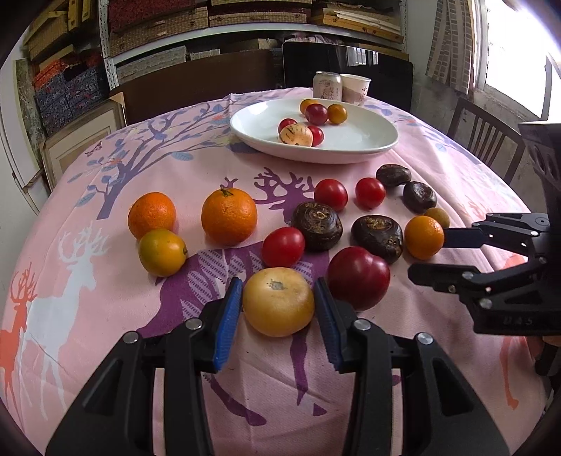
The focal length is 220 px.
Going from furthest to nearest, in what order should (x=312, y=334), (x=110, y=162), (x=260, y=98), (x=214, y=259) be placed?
(x=260, y=98)
(x=110, y=162)
(x=214, y=259)
(x=312, y=334)

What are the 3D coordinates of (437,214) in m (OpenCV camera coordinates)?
(0.147, -0.015, 0.158)

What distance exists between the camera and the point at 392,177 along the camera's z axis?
199mm

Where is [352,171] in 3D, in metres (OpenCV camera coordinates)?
(0.090, -0.071, 0.241)

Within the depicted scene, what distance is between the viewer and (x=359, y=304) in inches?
4.49

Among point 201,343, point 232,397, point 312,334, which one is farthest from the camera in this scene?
point 312,334

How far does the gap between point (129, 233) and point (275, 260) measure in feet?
0.513

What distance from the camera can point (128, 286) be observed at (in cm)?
14.3

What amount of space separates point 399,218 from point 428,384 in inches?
6.89

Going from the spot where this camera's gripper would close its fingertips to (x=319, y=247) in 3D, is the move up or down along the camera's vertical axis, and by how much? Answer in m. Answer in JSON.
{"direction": "up", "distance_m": 0.023}

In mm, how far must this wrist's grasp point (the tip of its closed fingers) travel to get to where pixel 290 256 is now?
23

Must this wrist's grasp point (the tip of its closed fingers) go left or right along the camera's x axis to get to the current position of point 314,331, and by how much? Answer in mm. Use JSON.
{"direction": "right", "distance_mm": 23}

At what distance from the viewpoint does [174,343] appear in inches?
2.54

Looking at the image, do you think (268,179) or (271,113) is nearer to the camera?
(268,179)

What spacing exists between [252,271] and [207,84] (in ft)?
3.645

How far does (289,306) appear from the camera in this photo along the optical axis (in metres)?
0.105

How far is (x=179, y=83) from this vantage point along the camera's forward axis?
819mm

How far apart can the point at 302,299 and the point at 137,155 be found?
0.368 m

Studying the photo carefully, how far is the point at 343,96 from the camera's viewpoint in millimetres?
398

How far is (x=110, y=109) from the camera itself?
0.708 meters

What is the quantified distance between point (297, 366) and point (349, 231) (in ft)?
0.380

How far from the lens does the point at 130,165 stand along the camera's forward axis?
282 mm

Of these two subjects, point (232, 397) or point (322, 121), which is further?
point (322, 121)

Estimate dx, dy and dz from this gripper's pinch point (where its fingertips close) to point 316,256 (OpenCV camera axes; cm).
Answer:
(3.0, -1.5, 3.3)

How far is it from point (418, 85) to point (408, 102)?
209 mm

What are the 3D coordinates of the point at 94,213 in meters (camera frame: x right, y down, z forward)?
(-0.238, -0.023, 0.206)

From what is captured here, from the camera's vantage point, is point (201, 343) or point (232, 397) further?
point (232, 397)
